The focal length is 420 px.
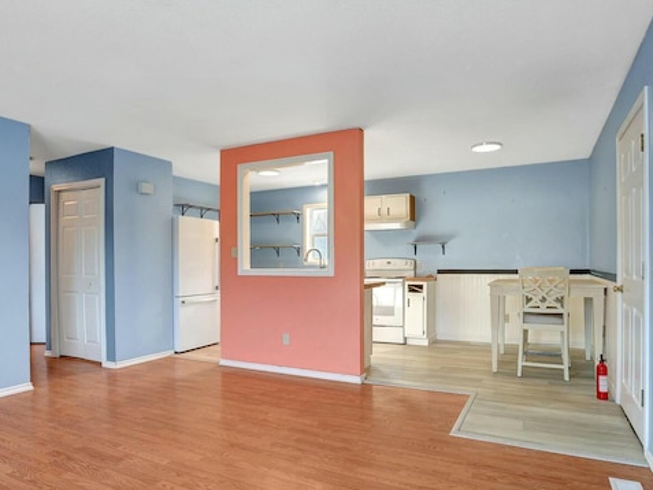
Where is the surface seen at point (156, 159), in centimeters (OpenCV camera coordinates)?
(-209, -104, 516)

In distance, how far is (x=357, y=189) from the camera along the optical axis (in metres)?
3.97

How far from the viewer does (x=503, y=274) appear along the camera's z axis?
576 centimetres

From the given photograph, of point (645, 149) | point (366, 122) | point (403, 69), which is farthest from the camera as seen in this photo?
point (366, 122)

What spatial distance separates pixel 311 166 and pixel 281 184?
1.33 metres

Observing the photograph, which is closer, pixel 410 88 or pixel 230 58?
pixel 230 58

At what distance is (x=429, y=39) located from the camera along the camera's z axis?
247 centimetres

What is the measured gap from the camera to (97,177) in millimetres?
4746

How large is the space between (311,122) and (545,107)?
1.99 metres

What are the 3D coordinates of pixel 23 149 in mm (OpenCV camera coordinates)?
(-2751, -859, 3791)

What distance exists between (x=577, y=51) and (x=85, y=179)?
4873 millimetres

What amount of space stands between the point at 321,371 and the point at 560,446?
2164 millimetres

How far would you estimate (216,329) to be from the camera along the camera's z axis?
575 cm

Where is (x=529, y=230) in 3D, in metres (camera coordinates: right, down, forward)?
(2.72, -0.18, 5.72)

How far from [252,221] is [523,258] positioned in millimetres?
4452

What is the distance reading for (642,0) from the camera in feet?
7.03

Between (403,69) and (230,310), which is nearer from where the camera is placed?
(403,69)

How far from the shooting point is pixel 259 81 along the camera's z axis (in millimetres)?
2988

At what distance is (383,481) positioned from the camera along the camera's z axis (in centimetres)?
209

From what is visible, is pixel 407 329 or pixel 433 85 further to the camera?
pixel 407 329

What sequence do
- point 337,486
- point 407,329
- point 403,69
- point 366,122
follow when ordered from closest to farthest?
point 337,486, point 403,69, point 366,122, point 407,329

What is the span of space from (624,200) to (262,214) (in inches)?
205

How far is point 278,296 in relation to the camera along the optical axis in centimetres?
435
